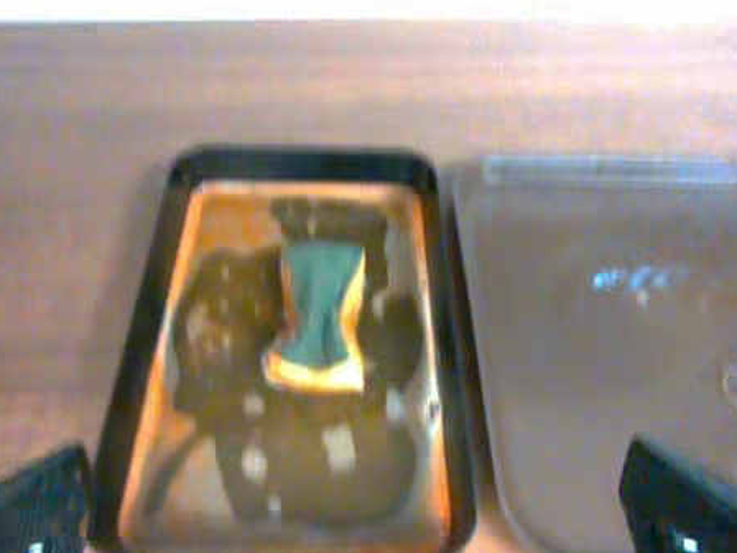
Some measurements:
Answer this for the image: the spot at pixel (x=453, y=534) closer to the camera than the sponge seen at (x=321, y=313)?
Yes.

Estimate depth: the small tray seen at (x=155, y=362). Use centimetres. Round it. Digits only.
32

farther from camera: the spot at pixel (x=612, y=148) or the spot at pixel (x=69, y=499)?
spot at pixel (x=612, y=148)

What's the camera's distance to the spot at pixel (x=519, y=155), in centimetres? Round it. Digits only.
44

